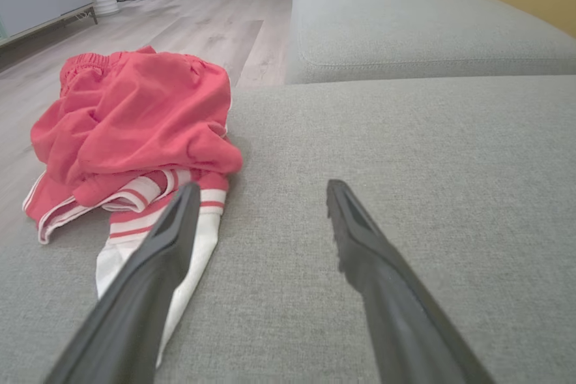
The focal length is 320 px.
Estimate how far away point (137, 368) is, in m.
0.06
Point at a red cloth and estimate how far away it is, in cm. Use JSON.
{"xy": [129, 133], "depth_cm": 21.1}
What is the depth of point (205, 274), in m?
0.20
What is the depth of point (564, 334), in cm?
14.9
